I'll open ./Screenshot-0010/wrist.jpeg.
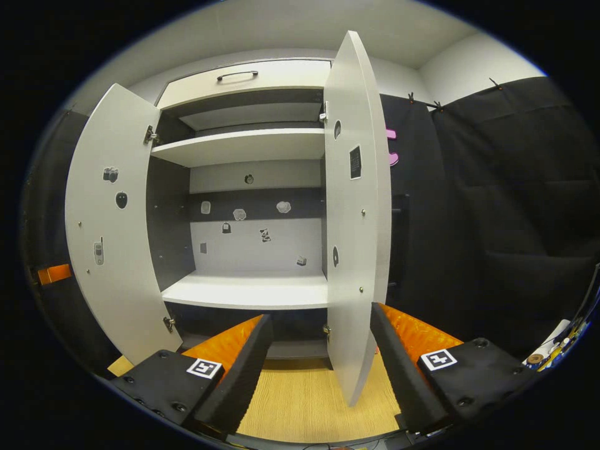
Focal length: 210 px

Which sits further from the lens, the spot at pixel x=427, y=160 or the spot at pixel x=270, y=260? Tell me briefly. Farther: the spot at pixel x=427, y=160
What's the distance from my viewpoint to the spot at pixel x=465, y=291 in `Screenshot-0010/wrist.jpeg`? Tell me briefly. Close to 59.5 cm.
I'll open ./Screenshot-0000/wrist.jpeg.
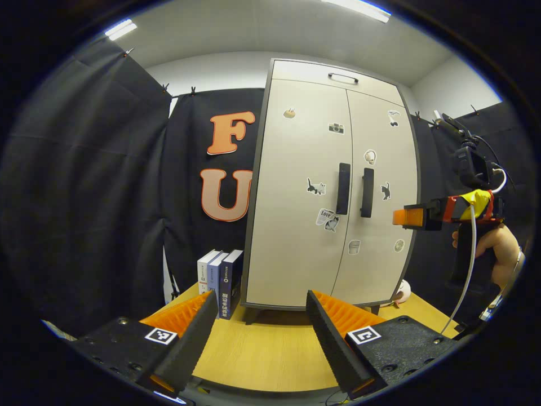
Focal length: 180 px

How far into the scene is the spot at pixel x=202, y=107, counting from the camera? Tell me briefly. Roughly 99.2 cm from the viewpoint.
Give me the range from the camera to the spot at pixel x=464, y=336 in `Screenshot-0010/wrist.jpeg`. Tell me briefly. 58.7 cm or so.
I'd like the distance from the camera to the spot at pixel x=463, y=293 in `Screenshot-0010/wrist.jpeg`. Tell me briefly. That's 59.9 cm.
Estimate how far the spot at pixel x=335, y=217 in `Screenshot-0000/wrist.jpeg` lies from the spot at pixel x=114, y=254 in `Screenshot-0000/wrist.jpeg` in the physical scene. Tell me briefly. Roughly 96.6 cm in a straight line.
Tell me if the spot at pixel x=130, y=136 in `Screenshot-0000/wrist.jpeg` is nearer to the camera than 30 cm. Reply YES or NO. NO
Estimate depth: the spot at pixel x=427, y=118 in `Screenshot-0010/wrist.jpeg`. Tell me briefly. I'd say 60.5 cm.
